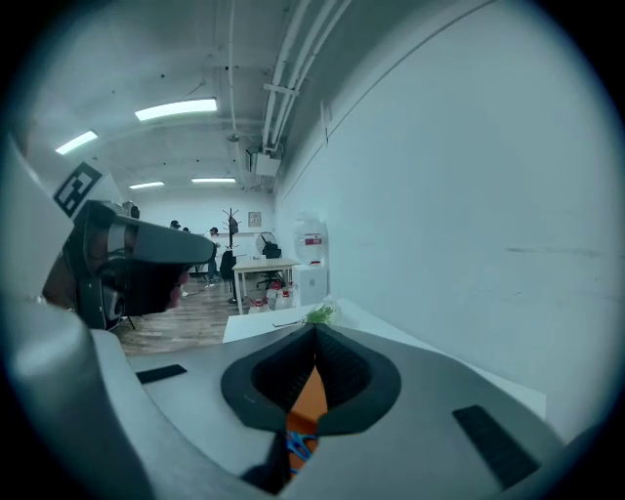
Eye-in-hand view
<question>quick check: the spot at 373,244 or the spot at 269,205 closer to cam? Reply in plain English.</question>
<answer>The spot at 373,244 is in front.</answer>
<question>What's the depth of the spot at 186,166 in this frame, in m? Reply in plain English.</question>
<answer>Maybe 3.25 metres.</answer>
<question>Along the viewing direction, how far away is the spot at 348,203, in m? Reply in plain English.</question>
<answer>1.09 metres.</answer>
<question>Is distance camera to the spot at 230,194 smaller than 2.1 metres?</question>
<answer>No</answer>
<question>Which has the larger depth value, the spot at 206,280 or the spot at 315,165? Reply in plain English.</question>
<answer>The spot at 206,280 is farther.</answer>
